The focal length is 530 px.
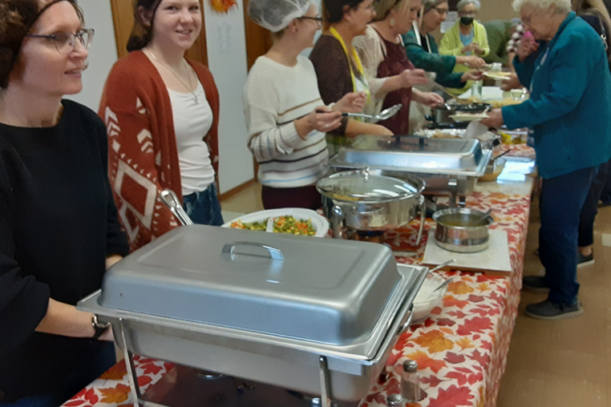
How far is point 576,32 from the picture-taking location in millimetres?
1718

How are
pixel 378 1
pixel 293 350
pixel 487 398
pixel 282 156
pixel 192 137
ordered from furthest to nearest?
pixel 378 1 → pixel 282 156 → pixel 192 137 → pixel 487 398 → pixel 293 350

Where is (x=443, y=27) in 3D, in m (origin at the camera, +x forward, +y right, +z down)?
(6.06, 1.58, -2.02)

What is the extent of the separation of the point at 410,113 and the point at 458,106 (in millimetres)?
413

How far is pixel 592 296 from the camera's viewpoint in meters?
2.31

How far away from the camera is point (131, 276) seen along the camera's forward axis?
69 cm

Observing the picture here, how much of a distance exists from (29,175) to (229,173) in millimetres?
2965

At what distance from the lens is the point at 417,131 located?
226 centimetres

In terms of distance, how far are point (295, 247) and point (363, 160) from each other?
2.75 feet

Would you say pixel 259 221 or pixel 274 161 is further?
pixel 274 161

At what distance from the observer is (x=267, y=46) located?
163 inches

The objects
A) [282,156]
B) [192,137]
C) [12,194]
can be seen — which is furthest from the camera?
[282,156]

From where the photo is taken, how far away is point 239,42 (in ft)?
11.9

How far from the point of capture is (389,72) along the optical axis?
2.14 metres

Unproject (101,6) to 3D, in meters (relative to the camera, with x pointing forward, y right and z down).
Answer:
(2.48, -0.96, -0.93)

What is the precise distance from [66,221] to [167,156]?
39cm

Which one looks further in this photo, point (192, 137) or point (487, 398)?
point (192, 137)

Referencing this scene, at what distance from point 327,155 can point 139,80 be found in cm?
73

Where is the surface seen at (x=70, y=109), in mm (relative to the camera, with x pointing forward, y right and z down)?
(872, -388, -156)

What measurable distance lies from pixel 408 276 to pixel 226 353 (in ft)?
0.89

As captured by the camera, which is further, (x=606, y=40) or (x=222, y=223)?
(x=606, y=40)

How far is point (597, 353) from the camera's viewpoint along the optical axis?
75.7 inches

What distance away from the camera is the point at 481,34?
4.05 metres
